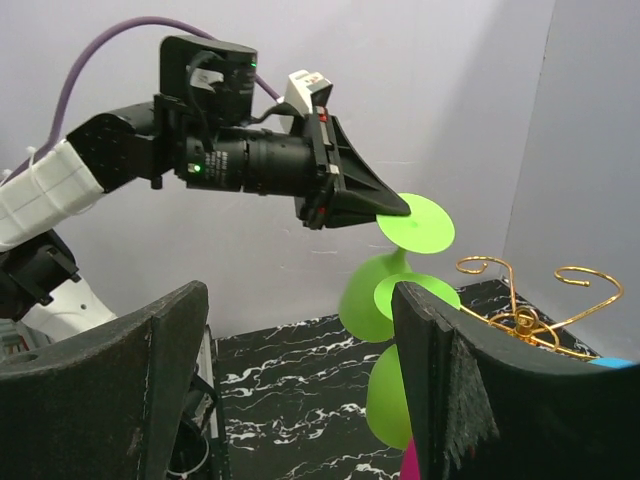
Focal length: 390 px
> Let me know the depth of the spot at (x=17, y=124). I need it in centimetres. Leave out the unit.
59.1
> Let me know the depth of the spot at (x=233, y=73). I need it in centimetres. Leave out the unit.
28.8
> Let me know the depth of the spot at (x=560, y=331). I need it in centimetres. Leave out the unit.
81.6
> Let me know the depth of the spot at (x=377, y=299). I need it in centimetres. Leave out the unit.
34.5
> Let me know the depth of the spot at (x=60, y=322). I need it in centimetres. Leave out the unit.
43.0
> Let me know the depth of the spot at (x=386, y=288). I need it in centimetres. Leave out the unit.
35.9
